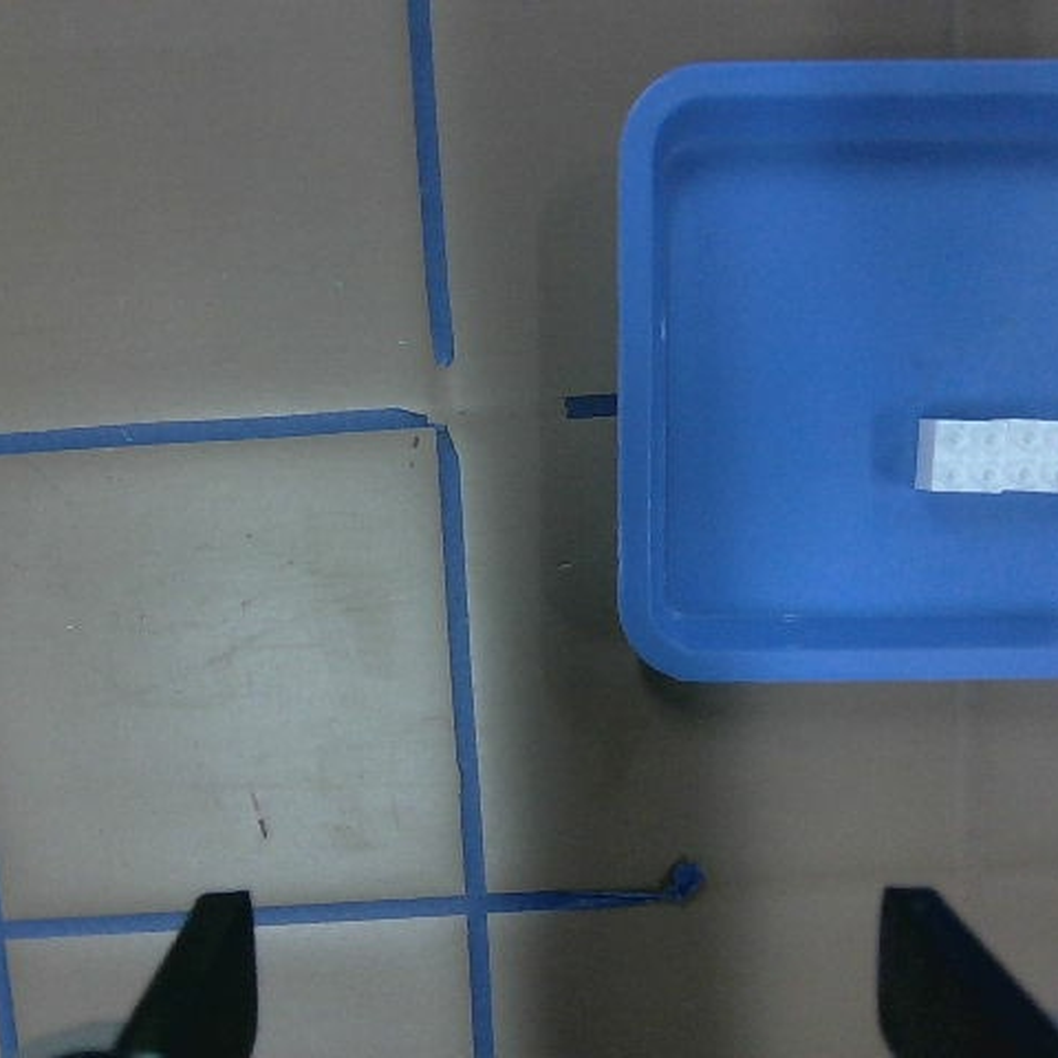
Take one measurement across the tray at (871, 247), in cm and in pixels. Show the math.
Actual size: about 26.3 cm
Edges: (905, 62), (905, 677)
Size in pixels = 677 - 62 = 615 px
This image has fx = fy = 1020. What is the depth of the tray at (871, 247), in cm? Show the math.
Distance from the camera = focal length * actual size / size in pixels = 1020 * 26.3 / 615 = 43.6 cm
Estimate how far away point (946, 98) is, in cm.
43.1
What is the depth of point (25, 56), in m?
0.459
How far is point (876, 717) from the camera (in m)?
0.490
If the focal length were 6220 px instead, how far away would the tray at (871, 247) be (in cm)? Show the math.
Distance from the camera = focal length * actual size / size in pixels = 6220 * 26.3 / 615 = 266.0 cm
